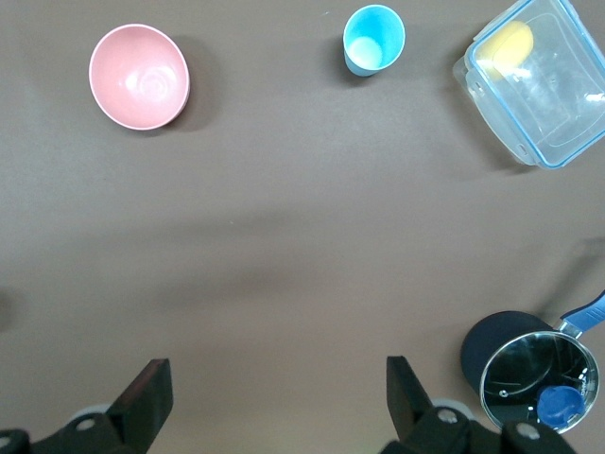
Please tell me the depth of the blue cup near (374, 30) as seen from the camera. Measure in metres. 0.495 meters
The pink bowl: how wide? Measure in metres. 0.131 meters
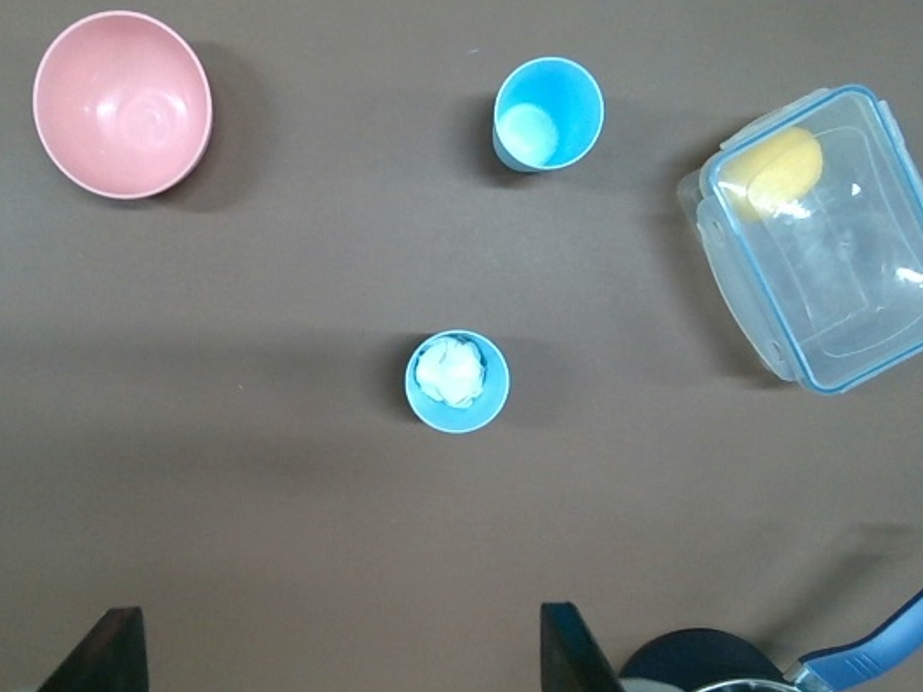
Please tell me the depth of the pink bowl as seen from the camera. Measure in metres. 0.526 meters
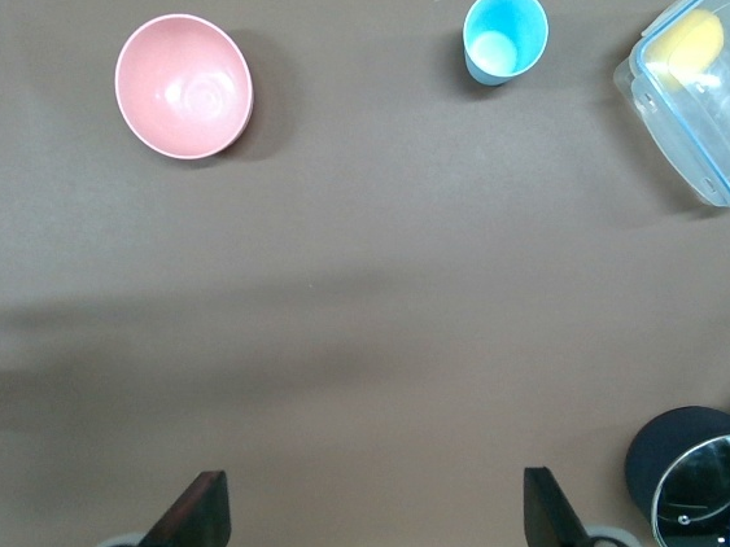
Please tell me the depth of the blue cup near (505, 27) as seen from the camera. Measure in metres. 0.502 meters
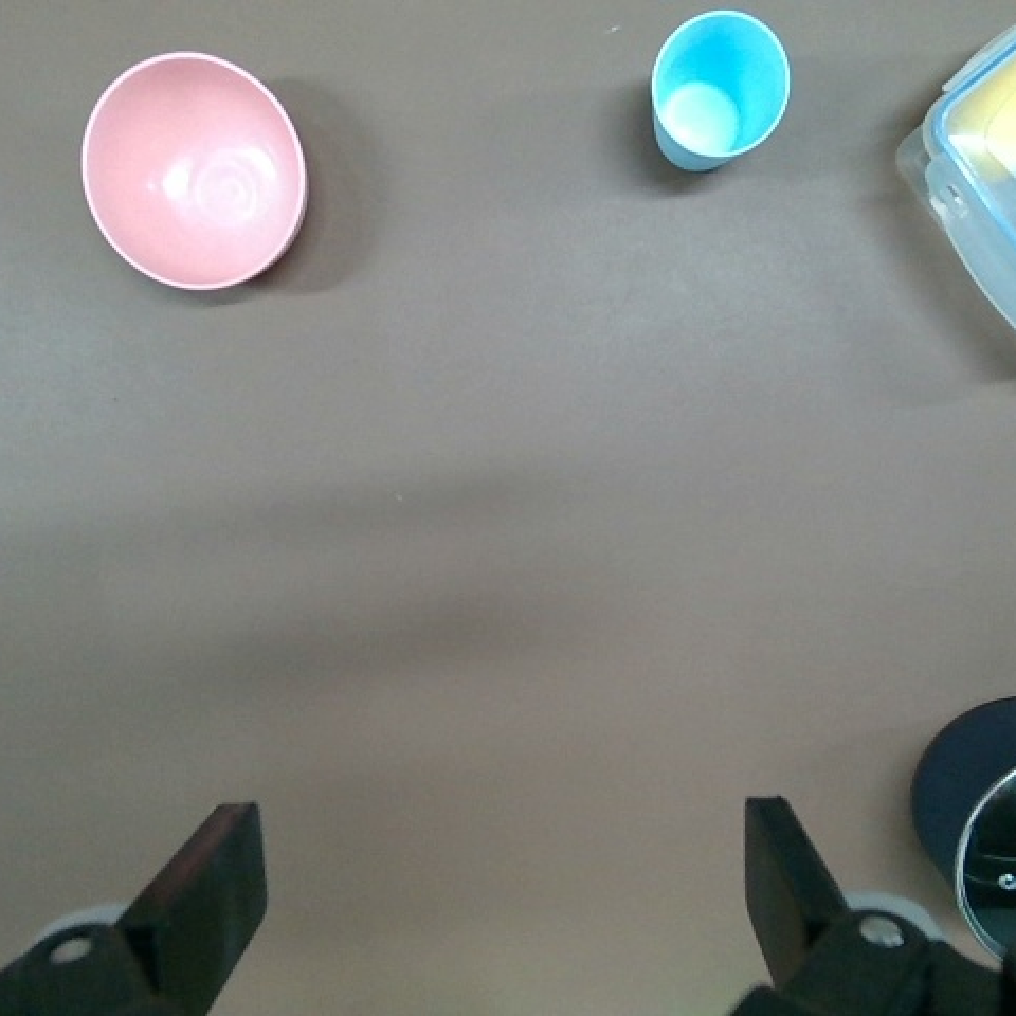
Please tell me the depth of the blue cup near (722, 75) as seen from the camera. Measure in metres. 0.500 meters
